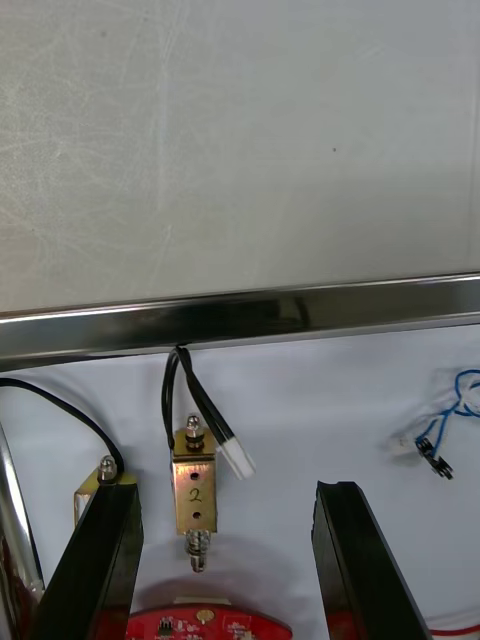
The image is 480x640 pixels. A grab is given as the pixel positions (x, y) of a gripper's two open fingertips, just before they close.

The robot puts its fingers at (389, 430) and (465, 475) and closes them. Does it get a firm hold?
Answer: No

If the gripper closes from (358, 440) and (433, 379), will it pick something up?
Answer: No

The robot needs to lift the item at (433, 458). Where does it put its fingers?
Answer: [[398, 477], [457, 428]]

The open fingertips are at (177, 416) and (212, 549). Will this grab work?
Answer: No

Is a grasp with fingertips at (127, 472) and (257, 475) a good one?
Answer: Yes

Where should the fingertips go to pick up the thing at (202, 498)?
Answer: [[144, 494], [250, 478]]

